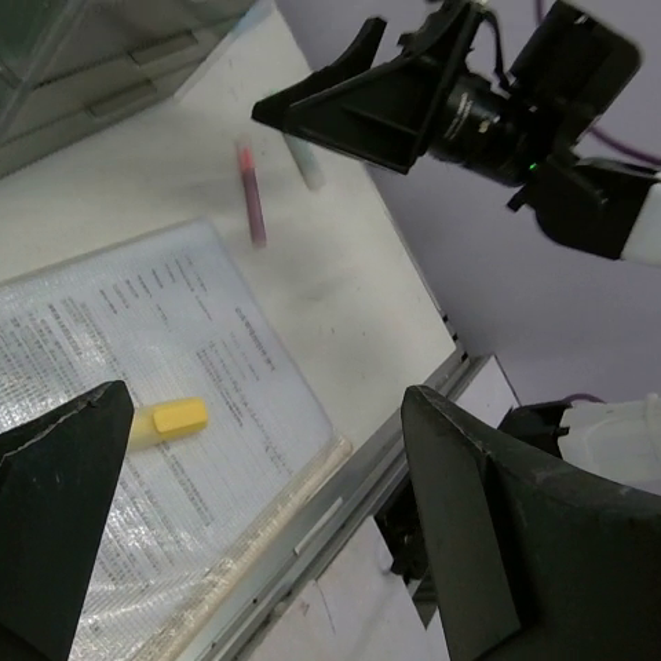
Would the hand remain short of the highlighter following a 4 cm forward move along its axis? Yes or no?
yes
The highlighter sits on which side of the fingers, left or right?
Left for the highlighter.
